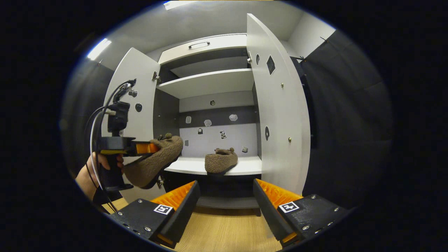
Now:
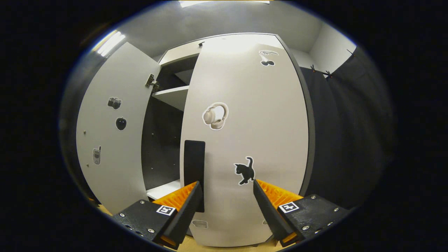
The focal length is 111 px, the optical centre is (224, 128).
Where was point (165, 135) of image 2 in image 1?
[168, 118]
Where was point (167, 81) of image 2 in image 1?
[165, 75]
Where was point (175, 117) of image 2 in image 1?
[174, 103]
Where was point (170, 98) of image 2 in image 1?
[169, 89]
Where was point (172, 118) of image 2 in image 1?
[172, 104]
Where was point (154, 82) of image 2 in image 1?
[158, 77]
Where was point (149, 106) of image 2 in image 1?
[155, 95]
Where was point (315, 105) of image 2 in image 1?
hidden
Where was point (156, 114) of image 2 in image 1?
[161, 101]
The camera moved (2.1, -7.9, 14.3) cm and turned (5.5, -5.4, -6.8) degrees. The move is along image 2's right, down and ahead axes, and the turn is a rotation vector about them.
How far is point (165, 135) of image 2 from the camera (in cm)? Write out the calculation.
Match in image 1: (168, 118)
Lens distortion: too large to triangulate
Depth by eye ~ 47.9 cm
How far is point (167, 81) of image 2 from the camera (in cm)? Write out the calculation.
Match in image 1: (165, 75)
Lens distortion: too large to triangulate
Depth by eye ~ 43.5 cm
